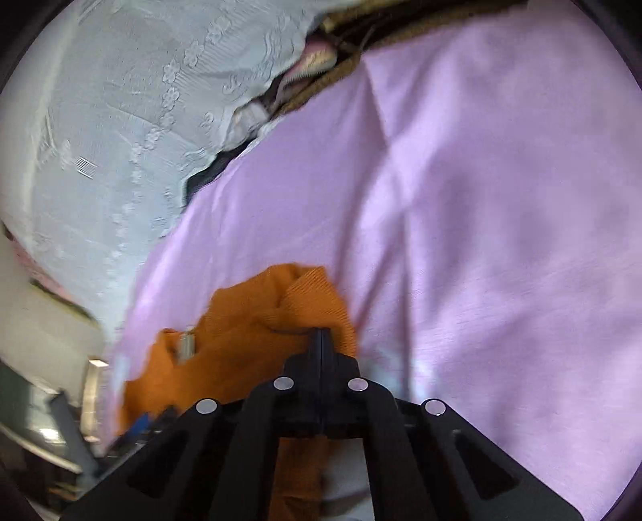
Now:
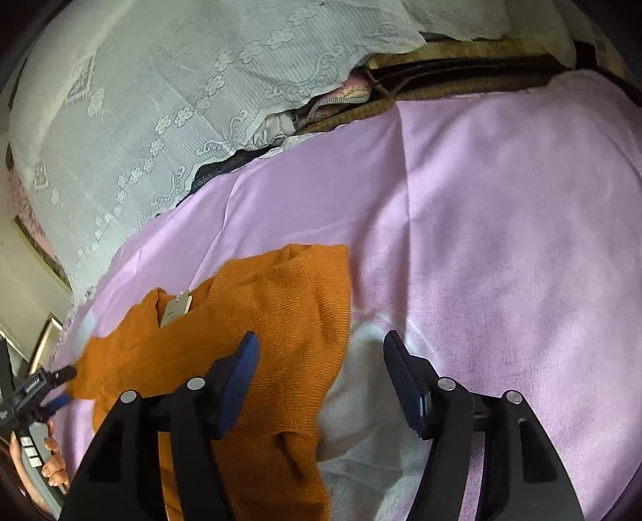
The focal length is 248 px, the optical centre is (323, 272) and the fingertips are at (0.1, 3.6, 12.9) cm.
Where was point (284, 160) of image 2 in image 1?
[257, 156]
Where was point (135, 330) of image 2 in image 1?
[158, 372]
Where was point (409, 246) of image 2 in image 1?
[408, 248]
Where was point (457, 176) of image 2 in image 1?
[455, 132]
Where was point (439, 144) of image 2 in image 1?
[423, 94]
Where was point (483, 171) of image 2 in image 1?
[489, 118]
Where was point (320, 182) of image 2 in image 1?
[298, 173]
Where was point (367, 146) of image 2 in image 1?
[338, 118]
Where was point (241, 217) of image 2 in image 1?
[226, 234]
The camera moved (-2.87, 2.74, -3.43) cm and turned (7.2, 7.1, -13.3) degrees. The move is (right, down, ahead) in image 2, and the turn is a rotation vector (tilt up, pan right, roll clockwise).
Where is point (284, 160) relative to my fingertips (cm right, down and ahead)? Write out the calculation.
Same point in image 1: (257, 156)
Lens distortion: noticeable, but triangulation still works here
Without the rotation = (257, 156) rotated by (-7.2, -7.1, 13.3) degrees = (252, 174)
Disparity in x = 252 - 284 = -32 px
Pixels from centre = 252 - 323 = -71 px
Depth = (focal length · move right - pixels from centre · move ahead) / disparity = (248 · (-2.87) - (-71) · (-3.43)) / (-32) = (-711.76 - 243.53) / (-32) = -955.29 / (-32) = 29.9 cm
Right of the camera ≈ -5.1 cm
Down from the camera ≈ -14.7 cm
Offset = (right, down, depth) - fingertips = (-5.1, -14.7, 29.9) - (0.1, 3.6, 12.9) = (-5.2, -18.3, 17.0) cm
Between the fingers? no
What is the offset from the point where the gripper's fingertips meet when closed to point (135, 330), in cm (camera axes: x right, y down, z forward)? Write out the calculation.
Same point in image 1: (158, 372)
Lens distortion: too large to triangulate
Depth by eye ≈ 22.3 cm
Right of the camera ≈ -21.9 cm
Down from the camera ≈ 6.8 cm
Offset = (right, down, depth) - fingertips = (-21.9, 6.8, 22.3) - (0.1, 3.6, 12.9) = (-22.0, 3.2, 9.4) cm
Between the fingers? no
